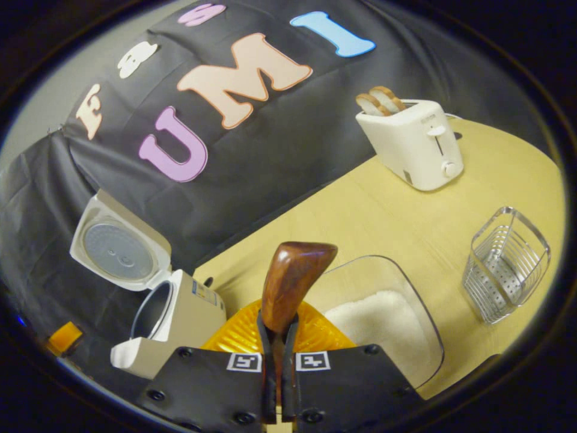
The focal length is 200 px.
Operator: Is the distance from the camera to the white toaster located at <413, 144> smaller than the distance from the camera to pixel <335, 272>?
A: No B: Yes
Robot: B
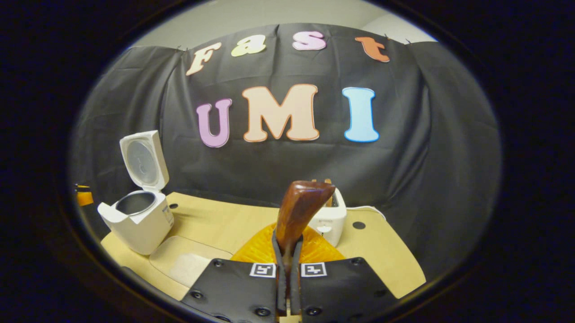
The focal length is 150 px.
Operator: Is the distance from the camera to pixel <312, 227> smaller than the distance from the camera to the brown wooden spoon located at <298, 215>?
A: No B: Yes
Robot: A
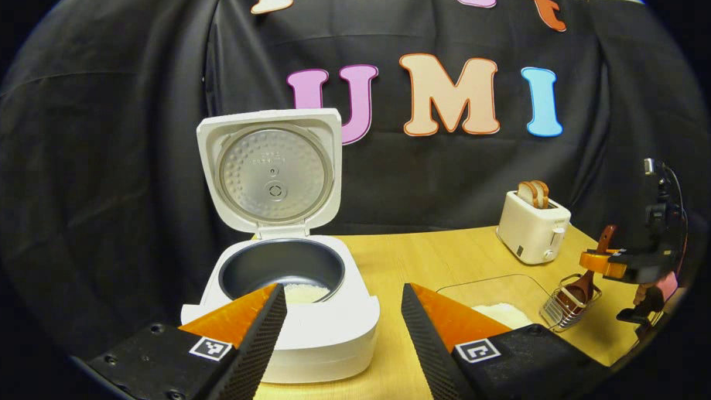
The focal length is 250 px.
Operator: Is the distance from the camera to the wooden table located at <425, 254> smaller than the distance from the camera to pixel <514, 319>?
A: No B: Yes
Robot: A
